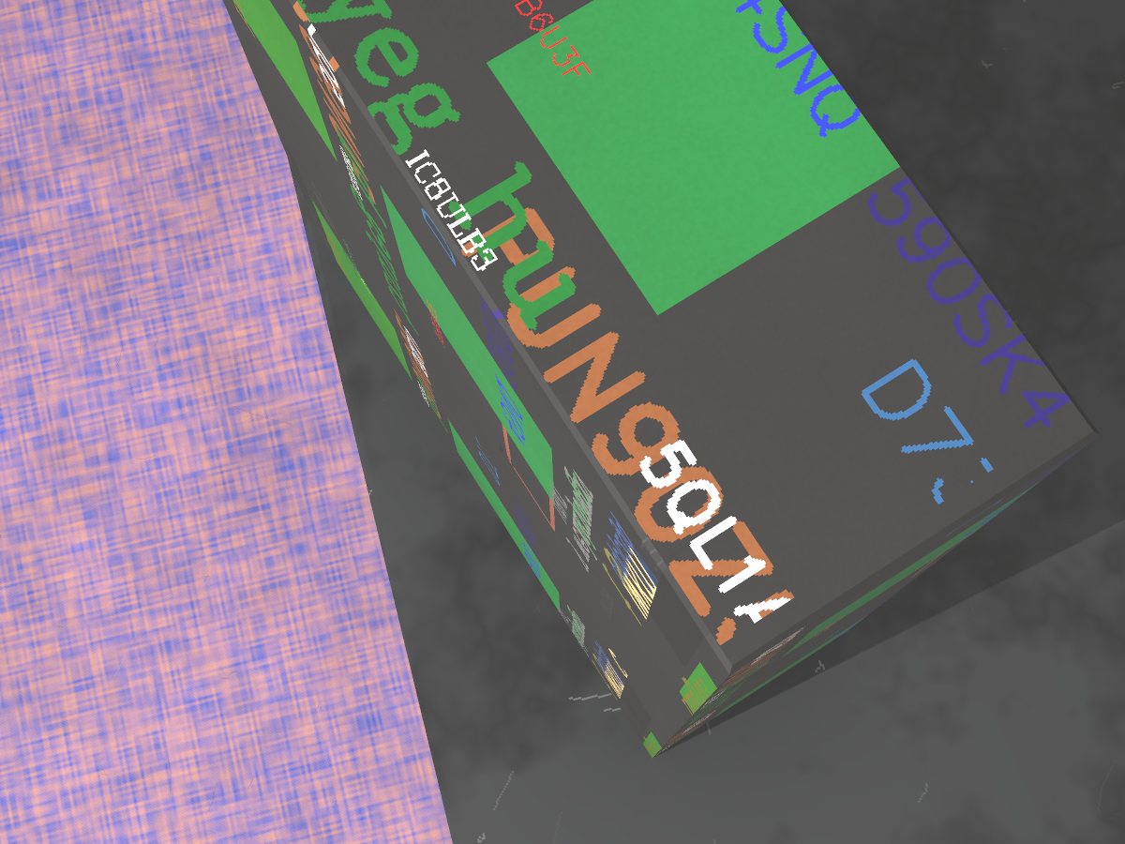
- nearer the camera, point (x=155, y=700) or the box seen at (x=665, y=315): box seen at (x=665, y=315)
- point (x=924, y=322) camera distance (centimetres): 22.2
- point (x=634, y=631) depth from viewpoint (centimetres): 28.8
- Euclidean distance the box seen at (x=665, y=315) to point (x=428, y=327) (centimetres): 10.1
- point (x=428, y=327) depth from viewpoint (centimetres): 31.7
